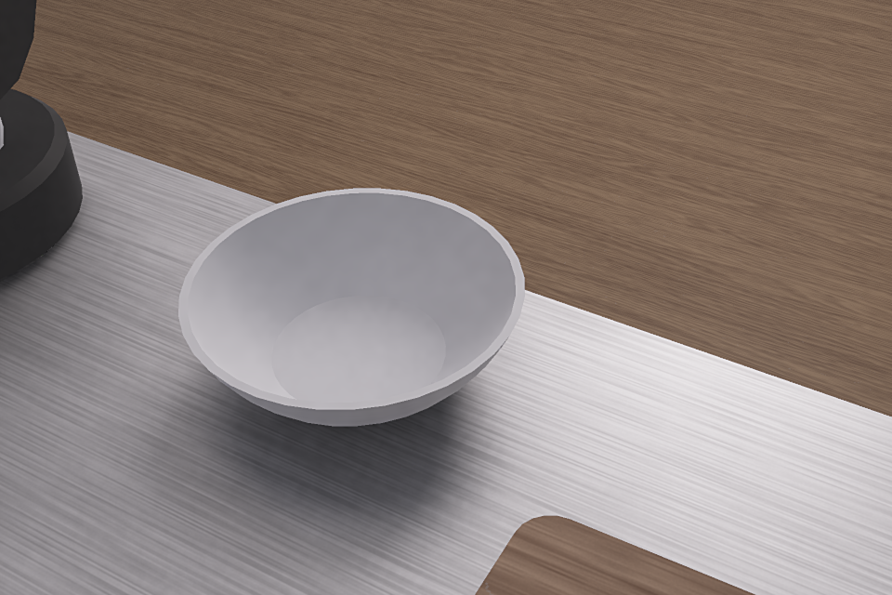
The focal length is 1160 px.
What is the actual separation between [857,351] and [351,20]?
1.13 m

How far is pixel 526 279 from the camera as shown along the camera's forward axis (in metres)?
1.54

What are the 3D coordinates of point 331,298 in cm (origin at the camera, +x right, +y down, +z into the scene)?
(-4.2, 0.1, 42.4)

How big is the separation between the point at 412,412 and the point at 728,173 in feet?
4.74

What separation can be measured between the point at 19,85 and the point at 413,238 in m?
1.74

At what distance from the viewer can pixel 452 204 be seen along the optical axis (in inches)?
16.44

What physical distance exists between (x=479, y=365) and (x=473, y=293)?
0.06 meters

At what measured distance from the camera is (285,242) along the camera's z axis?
42.1 centimetres

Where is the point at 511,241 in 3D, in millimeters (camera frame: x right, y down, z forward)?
(90, -78, 1606)

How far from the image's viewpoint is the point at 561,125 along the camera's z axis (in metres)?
1.83

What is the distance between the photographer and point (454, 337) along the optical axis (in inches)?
15.85

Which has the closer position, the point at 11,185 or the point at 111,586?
the point at 111,586

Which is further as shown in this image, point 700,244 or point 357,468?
point 700,244

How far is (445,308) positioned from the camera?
1.356ft

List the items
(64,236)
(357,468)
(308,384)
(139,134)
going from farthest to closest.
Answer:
(139,134)
(64,236)
(308,384)
(357,468)

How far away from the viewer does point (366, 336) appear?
0.41m

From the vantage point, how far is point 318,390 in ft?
1.27
